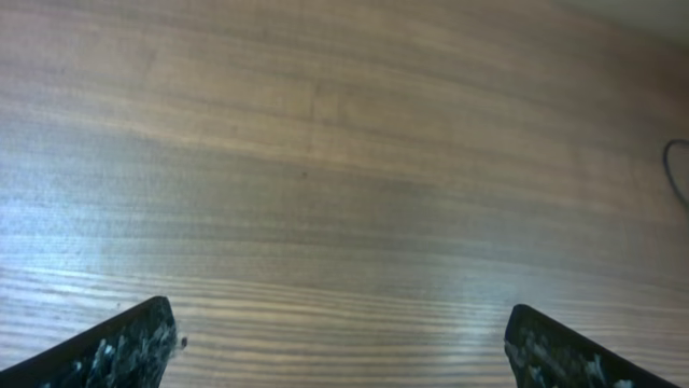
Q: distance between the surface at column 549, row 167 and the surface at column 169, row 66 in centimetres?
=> 46
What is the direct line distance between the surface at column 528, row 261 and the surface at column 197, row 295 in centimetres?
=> 34
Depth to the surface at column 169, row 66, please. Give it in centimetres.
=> 34
